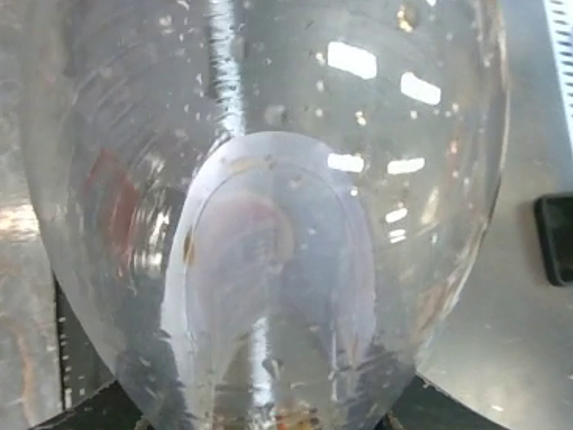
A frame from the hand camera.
How big is the depth gap between the point at <494, 349> and the point at <46, 283>? ~13.9cm
